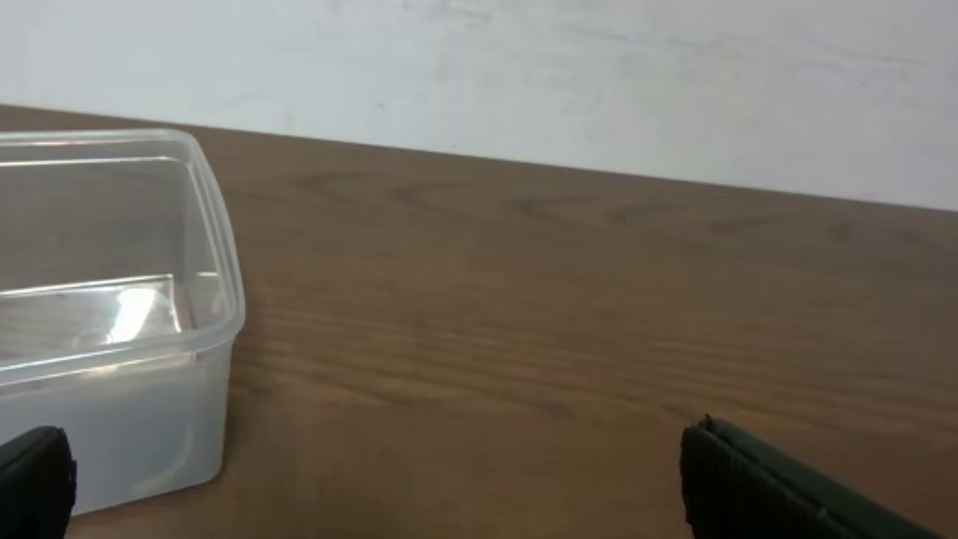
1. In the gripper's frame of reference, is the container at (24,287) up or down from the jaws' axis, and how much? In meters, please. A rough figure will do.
Down: 0.11 meters
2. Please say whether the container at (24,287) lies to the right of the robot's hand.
No
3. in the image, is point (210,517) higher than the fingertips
No
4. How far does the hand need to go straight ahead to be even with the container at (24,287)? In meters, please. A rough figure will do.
Approx. 0.23 meters
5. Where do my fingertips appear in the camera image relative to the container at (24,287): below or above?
Below
